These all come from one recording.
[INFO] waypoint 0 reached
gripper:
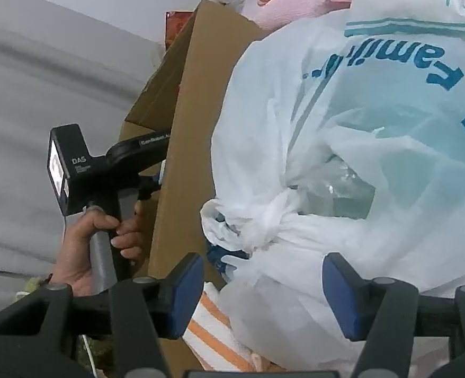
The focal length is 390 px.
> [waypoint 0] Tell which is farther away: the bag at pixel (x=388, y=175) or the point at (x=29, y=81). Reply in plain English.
The point at (x=29, y=81) is the more distant one.
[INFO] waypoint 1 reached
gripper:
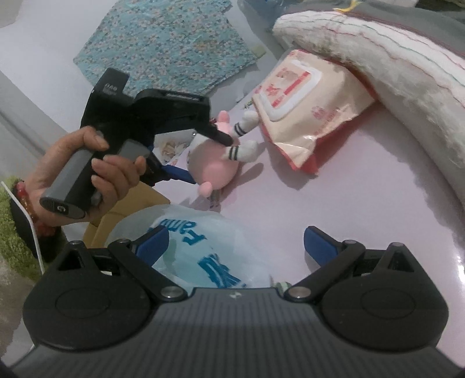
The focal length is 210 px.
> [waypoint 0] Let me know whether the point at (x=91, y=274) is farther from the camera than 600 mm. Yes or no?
no
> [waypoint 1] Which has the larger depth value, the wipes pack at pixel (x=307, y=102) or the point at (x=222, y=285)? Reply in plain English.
The wipes pack at pixel (x=307, y=102) lies farther out.
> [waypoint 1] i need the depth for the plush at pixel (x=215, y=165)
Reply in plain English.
Around 283 mm.
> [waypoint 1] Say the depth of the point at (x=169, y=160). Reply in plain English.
That's 1934 mm.
